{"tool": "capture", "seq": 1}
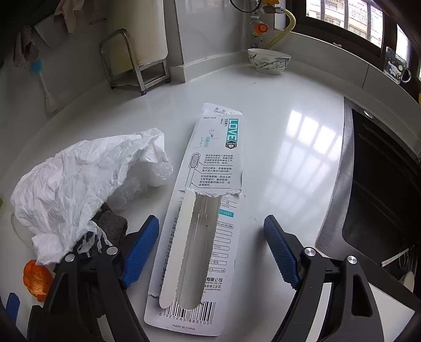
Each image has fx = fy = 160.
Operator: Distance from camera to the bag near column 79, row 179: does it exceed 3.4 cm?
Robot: Yes.
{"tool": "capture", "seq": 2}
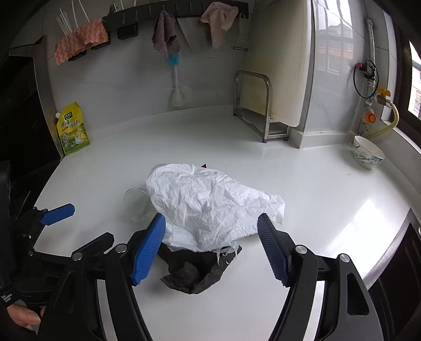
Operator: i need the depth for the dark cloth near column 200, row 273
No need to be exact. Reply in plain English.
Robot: 13 cm.
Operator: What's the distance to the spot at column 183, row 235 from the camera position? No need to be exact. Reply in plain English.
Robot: About 15 cm from the camera.
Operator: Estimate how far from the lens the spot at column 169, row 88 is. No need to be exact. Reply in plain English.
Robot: Approximately 44 cm.
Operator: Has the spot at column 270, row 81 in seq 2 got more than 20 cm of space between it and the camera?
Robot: Yes.
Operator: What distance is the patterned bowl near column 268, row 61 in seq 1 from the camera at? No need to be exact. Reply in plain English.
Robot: 29 cm or so.
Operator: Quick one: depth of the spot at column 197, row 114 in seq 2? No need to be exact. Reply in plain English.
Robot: I'd estimate 52 cm.
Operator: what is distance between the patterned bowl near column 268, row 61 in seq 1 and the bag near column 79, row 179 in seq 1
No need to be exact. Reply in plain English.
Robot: Roughly 42 cm.
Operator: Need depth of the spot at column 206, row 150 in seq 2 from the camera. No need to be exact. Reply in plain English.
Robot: Looks like 37 cm.
